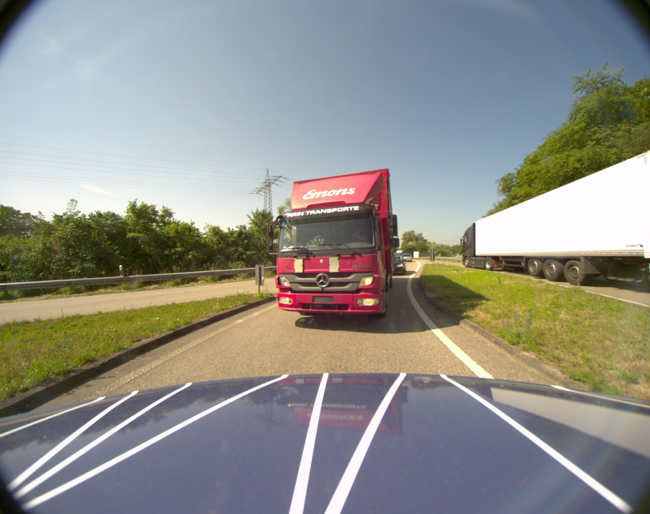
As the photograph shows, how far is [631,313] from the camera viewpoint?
196 inches

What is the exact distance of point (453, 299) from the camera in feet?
23.6

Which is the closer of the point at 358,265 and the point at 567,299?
the point at 358,265

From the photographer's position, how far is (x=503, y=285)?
9.77 m

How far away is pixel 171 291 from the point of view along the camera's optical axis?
1180 centimetres

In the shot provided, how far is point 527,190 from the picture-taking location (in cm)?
2908

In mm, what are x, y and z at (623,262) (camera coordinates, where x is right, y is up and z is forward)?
(9378, -101, 7202)

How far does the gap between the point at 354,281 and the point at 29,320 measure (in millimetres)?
9887

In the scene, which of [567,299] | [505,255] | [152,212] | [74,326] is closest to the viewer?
[74,326]

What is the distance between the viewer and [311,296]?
4460 millimetres

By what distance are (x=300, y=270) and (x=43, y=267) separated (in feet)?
69.0

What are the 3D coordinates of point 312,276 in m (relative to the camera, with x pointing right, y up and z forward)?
(-0.27, -0.34, 4.43)

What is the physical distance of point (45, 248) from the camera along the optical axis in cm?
1501

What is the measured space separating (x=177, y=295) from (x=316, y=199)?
918cm

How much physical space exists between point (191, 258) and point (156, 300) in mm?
10964

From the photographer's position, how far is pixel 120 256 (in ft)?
54.8

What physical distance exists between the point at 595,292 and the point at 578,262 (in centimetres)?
116

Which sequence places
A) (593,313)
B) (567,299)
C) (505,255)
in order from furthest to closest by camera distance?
(505,255)
(567,299)
(593,313)

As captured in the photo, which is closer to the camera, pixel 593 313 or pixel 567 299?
pixel 593 313

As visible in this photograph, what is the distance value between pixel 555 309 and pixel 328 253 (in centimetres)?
535

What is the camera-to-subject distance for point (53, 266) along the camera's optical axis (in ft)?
49.9

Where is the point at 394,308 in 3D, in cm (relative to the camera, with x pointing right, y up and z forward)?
(205, -147, 687)

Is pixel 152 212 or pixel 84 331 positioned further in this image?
pixel 152 212
